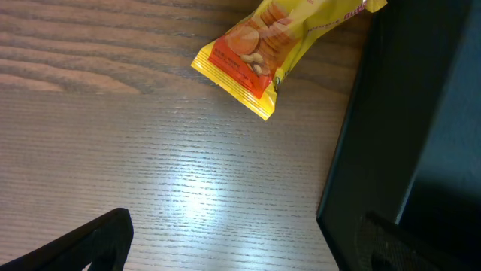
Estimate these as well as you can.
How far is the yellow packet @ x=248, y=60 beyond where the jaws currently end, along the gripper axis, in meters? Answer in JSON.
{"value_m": 0.087}
